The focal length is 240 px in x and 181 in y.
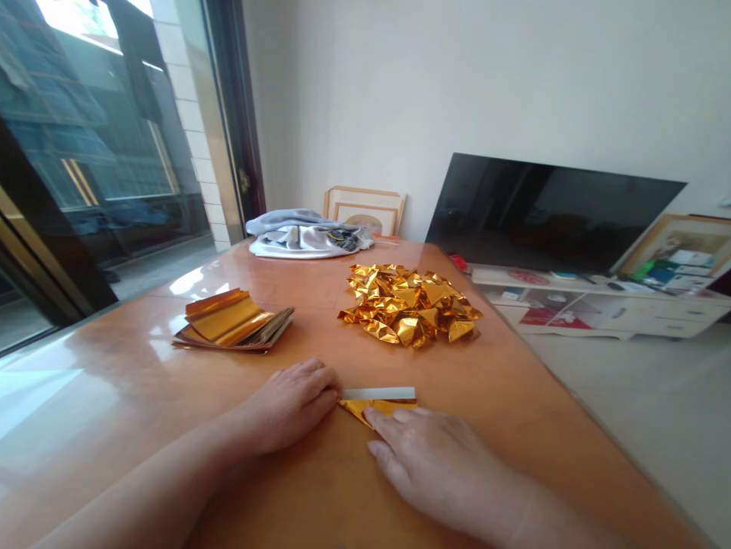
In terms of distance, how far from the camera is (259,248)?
2.804 ft

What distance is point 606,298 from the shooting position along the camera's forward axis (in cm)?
153.5

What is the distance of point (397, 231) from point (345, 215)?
358 mm

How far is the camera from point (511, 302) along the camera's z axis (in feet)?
4.984

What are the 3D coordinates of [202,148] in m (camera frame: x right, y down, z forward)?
(-0.753, -0.774, 1.203)

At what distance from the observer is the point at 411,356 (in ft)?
1.352

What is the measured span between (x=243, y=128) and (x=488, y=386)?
59.36 inches

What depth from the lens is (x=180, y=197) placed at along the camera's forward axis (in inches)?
67.36

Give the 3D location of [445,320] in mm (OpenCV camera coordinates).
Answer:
(161, 123, 475)

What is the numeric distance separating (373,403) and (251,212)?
1381mm

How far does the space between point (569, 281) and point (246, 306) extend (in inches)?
73.25

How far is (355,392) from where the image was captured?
1.060ft

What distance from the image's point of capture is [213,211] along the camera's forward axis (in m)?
1.386

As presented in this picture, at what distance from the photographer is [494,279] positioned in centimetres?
144.2

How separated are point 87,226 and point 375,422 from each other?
1.268 meters

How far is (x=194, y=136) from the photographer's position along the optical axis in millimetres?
1165

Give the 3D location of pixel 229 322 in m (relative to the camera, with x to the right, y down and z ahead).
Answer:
(-0.224, 0.106, 0.411)

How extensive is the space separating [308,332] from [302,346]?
42 mm
